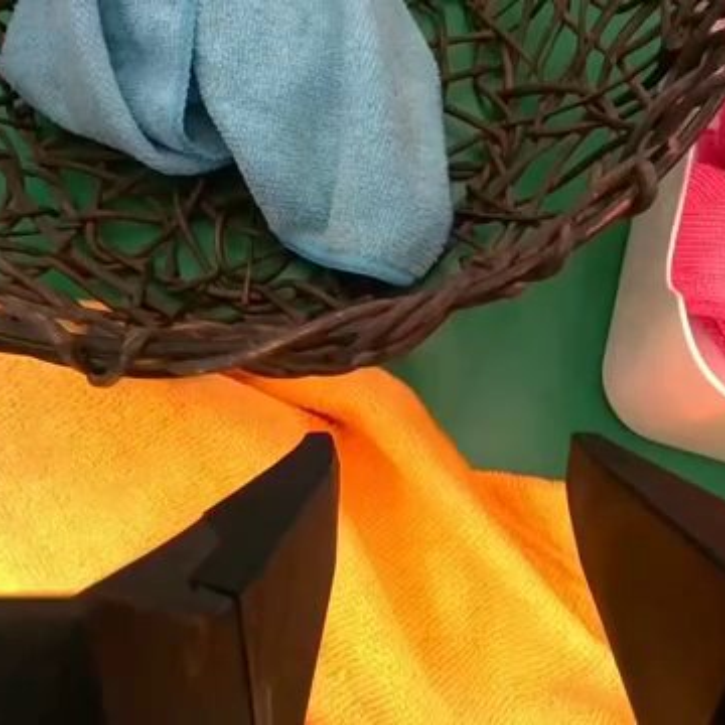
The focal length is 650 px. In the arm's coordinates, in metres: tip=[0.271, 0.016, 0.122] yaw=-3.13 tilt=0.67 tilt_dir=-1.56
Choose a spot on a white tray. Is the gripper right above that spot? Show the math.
White tray: pixel (645, 331)
Spot straight below the gripper: (423, 520)
Offset right in the image ≈ 0.069 m
Offset up in the image ≈ 0.055 m
Image right, in the arm's axes = (cos(yaw), sin(yaw)) = (cos(-3.13), sin(-3.13)) = (-1.000, -0.012)
Image up, in the arm's axes = (-sin(yaw), cos(yaw)) = (0.012, -1.000)
Move = offset right × image right + offset up × image up = 0.069 × (-1.000, -0.012) + 0.055 × (0.012, -1.000) = (-0.068, -0.056) m
New position = tip + move = (0.271, 0.016) + (-0.068, -0.056) = (0.203, -0.040) m
Length of the move = √((-0.068)² + (-0.056)²) = 0.088 m
Lined up (within 0.02 m)? 0.088 ≥ 0.02, so no
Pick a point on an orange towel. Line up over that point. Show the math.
Orange towel: pixel (152, 502)
Spot straight below the gripper: (423, 520)
Offset right in the image ≈ -0.080 m
Offset up in the image ≈ 0.003 m
Image right, in the arm's axes = (cos(yaw), sin(yaw)) = (cos(-3.13), sin(-3.13)) = (-1.000, -0.012)
Image up, in the arm's axes = (-sin(yaw), cos(yaw)) = (0.012, -1.000)
Move = offset right × image right + offset up × image up = -0.080 × (-1.000, -0.012) + 0.003 × (0.012, -1.000) = (0.080, -0.002) m
New position = tip + move = (0.271, 0.016) + (0.080, -0.002) = (0.351, 0.014) m
Length of the move = √(0.080² + (-0.002)²) = 0.080 m
Lined up before the move (within 0.02 m)? 0.080 ≥ 0.02, so no
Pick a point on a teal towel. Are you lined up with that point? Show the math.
Teal towel: pixel (252, 101)
Spot straight below the gripper: (423, 520)
Offset right in the image ≈ -0.056 m
Offset up in the image ≈ 0.128 m
Image right, in the arm's axes = (cos(yaw), sin(yaw)) = (cos(-3.13), sin(-3.13)) = (-1.000, -0.012)
Image up, in the arm's axes = (-sin(yaw), cos(yaw)) = (0.012, -1.000)
Move = offset right × image right + offset up × image up = -0.056 × (-1.000, -0.012) + 0.128 × (0.012, -1.000) = (0.058, -0.127) m
New position = tip + move = (0.271, 0.016) + (0.058, -0.127) = (0.329, -0.111) m
Length of the move = √(0.058² + (-0.127)²) = 0.140 m
Lined up (within 0.02 m)? 0.140 ≥ 0.02, so no
